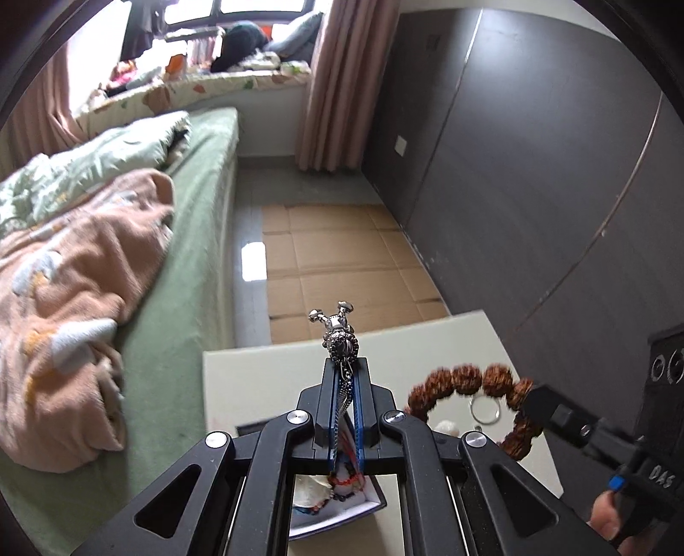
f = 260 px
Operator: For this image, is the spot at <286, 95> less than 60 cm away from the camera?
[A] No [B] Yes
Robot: A
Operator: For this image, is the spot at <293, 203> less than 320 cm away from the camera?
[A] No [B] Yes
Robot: B
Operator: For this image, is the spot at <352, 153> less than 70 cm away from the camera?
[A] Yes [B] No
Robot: B
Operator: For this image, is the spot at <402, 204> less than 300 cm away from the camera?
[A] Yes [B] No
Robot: A
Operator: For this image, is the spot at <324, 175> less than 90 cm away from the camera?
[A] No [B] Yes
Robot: A
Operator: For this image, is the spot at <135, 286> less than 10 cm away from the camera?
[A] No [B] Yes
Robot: A
